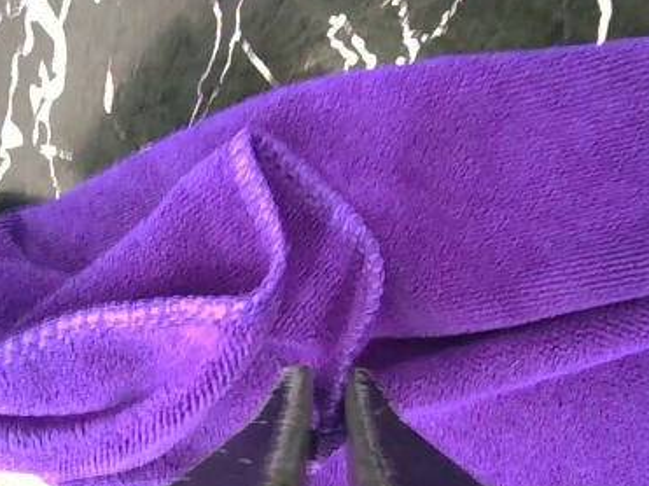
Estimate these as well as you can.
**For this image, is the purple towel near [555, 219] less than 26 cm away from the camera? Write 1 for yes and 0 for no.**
1

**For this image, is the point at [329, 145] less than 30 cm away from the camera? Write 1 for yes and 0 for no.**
1

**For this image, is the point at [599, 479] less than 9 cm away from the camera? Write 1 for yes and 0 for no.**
0

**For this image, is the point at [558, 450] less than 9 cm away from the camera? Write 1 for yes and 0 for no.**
0

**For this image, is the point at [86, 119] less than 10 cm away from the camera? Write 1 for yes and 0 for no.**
0

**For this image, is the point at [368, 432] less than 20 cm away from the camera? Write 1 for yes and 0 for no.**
1

